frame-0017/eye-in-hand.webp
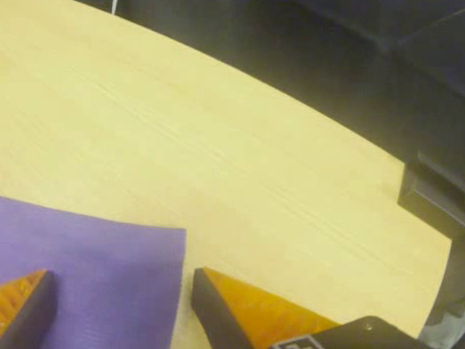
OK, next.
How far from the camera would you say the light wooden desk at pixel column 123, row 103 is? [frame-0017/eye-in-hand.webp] 0.212 meters
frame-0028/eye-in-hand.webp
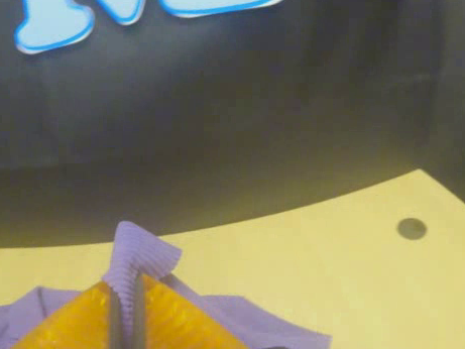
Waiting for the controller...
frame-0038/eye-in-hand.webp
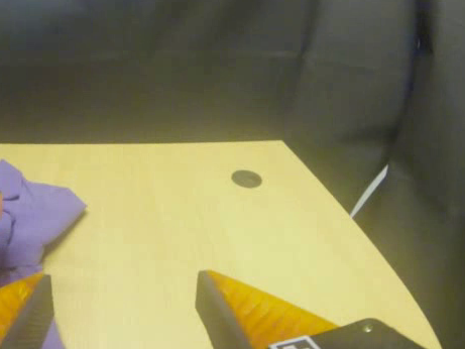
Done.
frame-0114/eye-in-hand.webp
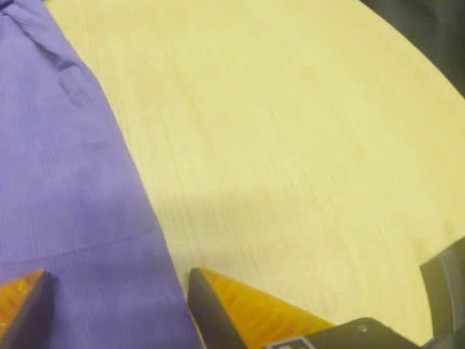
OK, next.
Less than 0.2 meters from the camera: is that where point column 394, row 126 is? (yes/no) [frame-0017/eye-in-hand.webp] No
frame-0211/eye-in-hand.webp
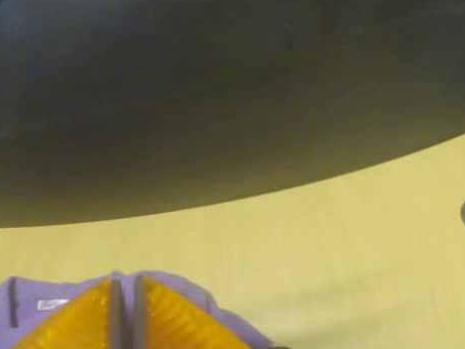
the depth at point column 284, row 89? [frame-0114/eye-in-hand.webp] 0.241 meters
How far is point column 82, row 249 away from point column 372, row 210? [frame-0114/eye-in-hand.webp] 0.170 meters
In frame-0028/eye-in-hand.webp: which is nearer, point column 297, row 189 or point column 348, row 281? Point column 348, row 281
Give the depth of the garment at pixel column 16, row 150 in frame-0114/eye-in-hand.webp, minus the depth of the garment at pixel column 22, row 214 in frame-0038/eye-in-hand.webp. -0.176 meters
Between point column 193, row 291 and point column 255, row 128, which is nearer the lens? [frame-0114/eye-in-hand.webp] Point column 193, row 291
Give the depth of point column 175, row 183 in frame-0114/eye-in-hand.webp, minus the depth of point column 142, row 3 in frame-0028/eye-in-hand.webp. -0.146 meters
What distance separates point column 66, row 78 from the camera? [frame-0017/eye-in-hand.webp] 0.212 meters
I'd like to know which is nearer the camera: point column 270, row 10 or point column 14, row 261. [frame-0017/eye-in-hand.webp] Point column 14, row 261
